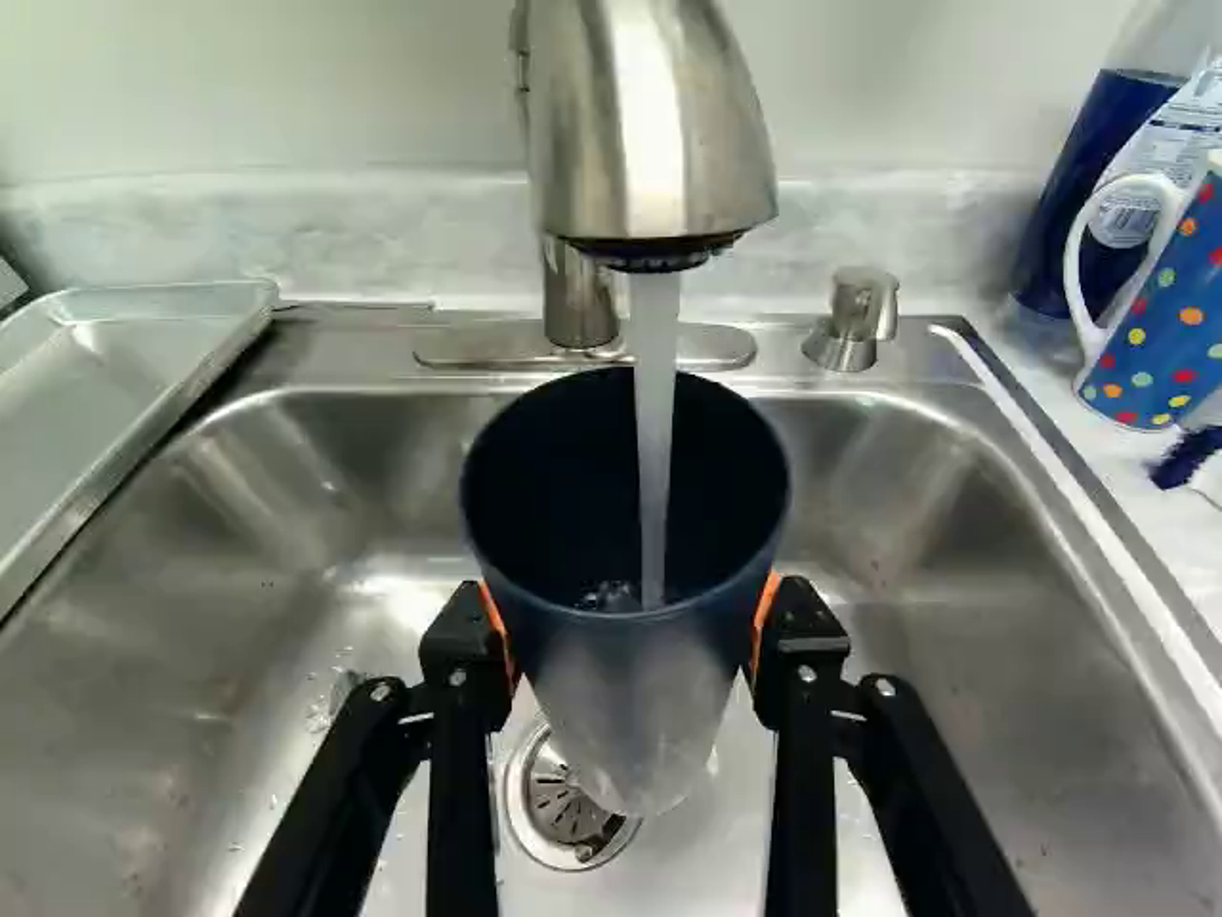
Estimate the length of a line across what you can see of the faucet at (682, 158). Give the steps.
True size ~ 5.0 cm
Edge pixels: (528, 177), (767, 149)
Apparent size = sqrt((767 - 528)**2 + (177 - 149)**2) = 241 px
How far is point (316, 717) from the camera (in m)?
0.363
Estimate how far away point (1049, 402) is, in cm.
30.3
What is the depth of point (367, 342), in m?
0.357
